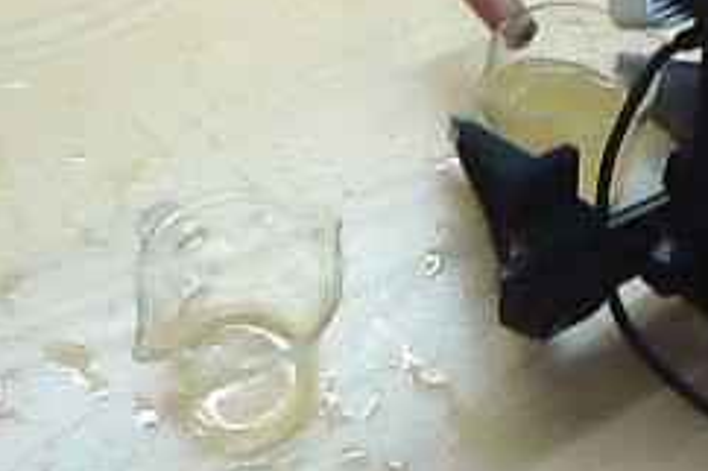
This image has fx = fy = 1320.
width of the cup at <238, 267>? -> 62 millimetres.
